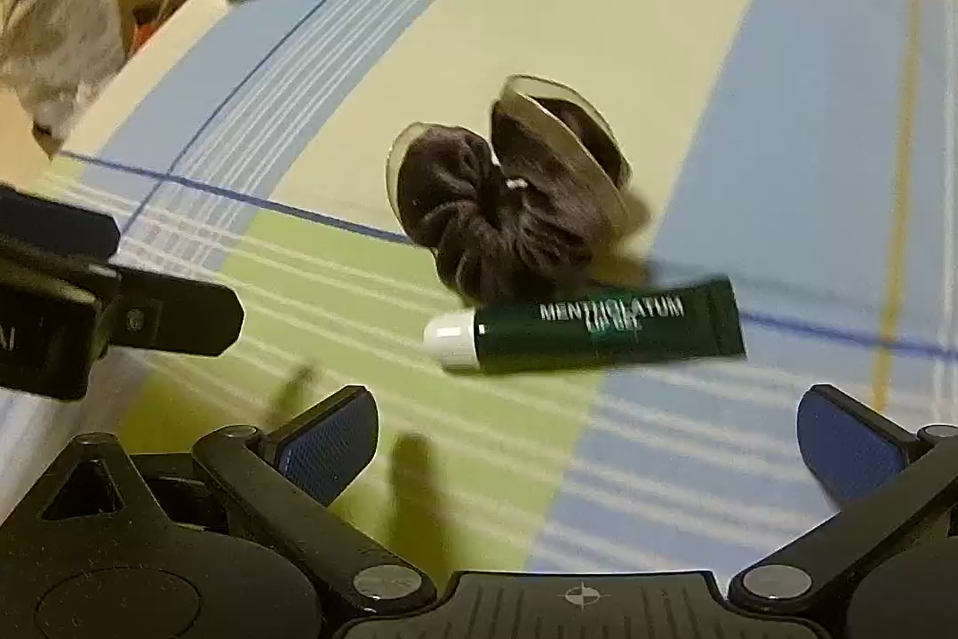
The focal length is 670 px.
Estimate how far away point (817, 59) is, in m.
0.23
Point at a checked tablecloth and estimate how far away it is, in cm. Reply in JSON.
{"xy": [806, 114], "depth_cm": 21.4}
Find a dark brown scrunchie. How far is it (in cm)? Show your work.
Pixel: (508, 194)
Endpoints: (416, 246), (621, 148)
Span in the image = √((621 - 416)² + (246 - 148)²) = 227 px
Actual span ≈ 6.1 cm
Depth = focal length × actual span / span in the image = 670 × 6.1 / 227 = 18.0 cm
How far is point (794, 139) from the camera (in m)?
0.21
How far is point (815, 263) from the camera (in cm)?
17.8
